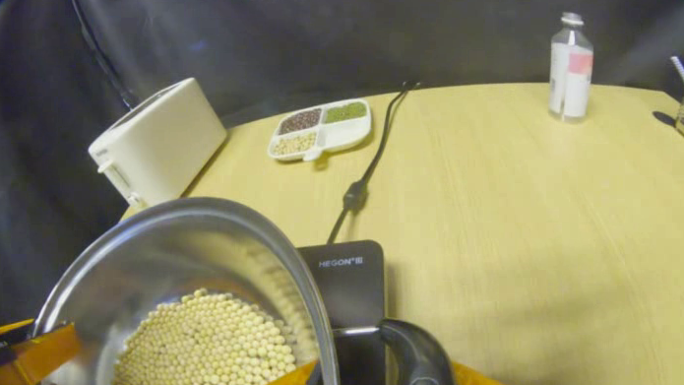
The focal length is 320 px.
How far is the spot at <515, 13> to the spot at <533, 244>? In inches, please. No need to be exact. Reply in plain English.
Measured in 3D, the distance from the spot at <515, 13> to the spot at <533, 244> is 18 inches.
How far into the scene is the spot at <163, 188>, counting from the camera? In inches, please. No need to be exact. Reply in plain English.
The camera is separated from the spot at <163, 188> by 16 inches.
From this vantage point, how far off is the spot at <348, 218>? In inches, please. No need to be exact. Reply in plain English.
The spot at <348, 218> is at a depth of 13 inches.
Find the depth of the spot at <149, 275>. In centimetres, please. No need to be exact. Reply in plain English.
In this image, the depth of the spot at <149, 275> is roughly 21 centimetres.
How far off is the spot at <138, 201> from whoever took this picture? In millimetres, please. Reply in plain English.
Seen from the camera, the spot at <138, 201> lies at a depth of 417 millimetres.
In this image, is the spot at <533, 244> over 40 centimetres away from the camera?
no
